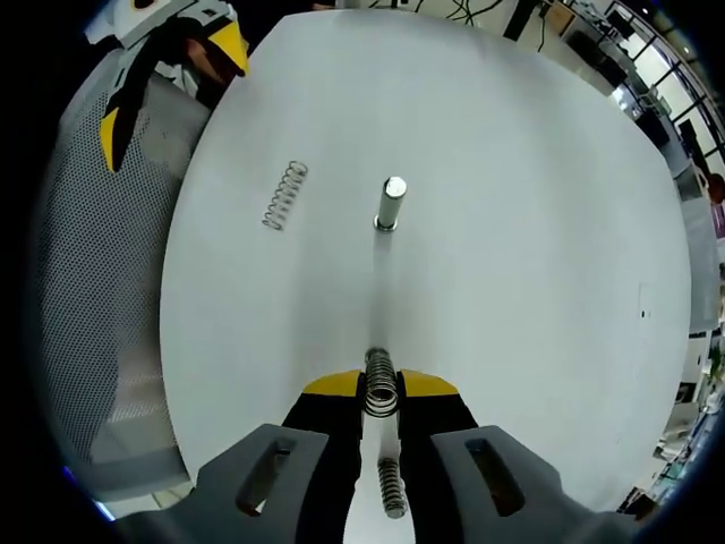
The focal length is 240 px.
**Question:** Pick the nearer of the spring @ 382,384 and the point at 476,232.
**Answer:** spring @ 382,384

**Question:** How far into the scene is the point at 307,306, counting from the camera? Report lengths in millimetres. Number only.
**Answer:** 155

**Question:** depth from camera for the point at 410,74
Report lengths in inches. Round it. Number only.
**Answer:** 8

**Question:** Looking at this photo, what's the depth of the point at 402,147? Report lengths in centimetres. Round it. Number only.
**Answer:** 18

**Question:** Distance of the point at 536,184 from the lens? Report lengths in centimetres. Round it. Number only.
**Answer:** 18

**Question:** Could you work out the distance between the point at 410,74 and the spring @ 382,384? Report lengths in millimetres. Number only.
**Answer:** 280

